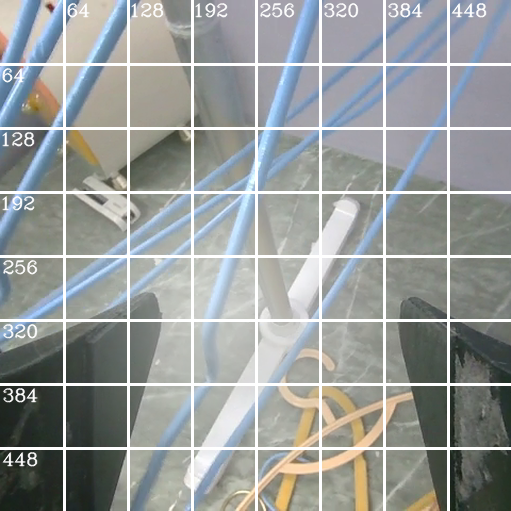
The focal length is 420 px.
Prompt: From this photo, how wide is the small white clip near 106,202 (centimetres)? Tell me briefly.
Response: The real width of the small white clip near 106,202 is roughly 3.7cm.

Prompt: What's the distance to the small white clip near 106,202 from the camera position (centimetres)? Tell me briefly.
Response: The depth of the small white clip near 106,202 is 57.5cm.

